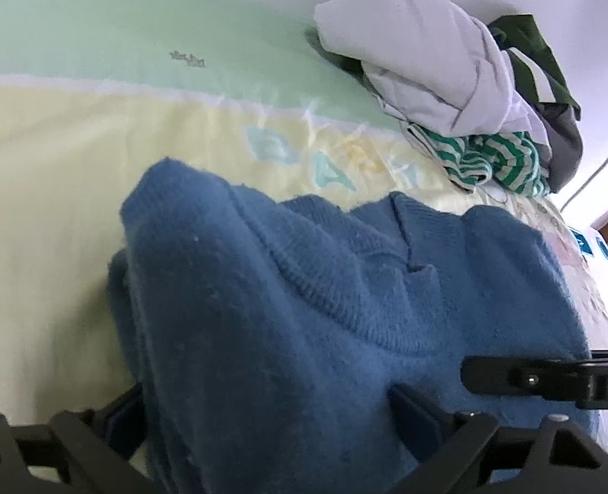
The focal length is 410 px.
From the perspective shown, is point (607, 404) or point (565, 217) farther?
point (565, 217)

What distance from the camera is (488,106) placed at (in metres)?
0.367

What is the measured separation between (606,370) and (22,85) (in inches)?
14.29

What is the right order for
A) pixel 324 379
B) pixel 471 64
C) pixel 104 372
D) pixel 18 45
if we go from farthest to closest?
pixel 471 64 > pixel 18 45 > pixel 104 372 > pixel 324 379

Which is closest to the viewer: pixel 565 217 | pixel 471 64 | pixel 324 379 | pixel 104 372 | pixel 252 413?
pixel 252 413

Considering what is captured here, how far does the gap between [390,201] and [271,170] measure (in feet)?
0.270

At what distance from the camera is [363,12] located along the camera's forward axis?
14.45 inches

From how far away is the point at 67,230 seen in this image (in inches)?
6.85

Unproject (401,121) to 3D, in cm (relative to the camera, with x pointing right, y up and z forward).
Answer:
(10.2, 13.2, 41.0)

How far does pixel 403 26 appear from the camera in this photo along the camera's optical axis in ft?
1.172

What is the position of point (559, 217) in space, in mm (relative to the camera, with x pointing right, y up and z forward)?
(365, 51, 506)

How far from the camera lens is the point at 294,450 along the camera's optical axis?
0.293 feet

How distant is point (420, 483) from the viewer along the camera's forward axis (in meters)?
0.063

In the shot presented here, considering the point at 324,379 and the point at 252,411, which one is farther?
the point at 324,379

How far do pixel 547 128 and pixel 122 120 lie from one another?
0.464 m

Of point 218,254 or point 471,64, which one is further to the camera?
point 471,64

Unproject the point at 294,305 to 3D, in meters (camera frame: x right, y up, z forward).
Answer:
(-0.003, -0.018, 0.127)

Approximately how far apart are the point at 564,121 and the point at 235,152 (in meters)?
0.423

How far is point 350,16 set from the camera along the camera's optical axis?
0.375 meters

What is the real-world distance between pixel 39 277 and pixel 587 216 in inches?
54.44

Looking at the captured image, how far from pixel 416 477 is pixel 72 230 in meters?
0.180

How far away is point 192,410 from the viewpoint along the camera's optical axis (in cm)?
8.9

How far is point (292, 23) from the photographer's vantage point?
44.8 centimetres
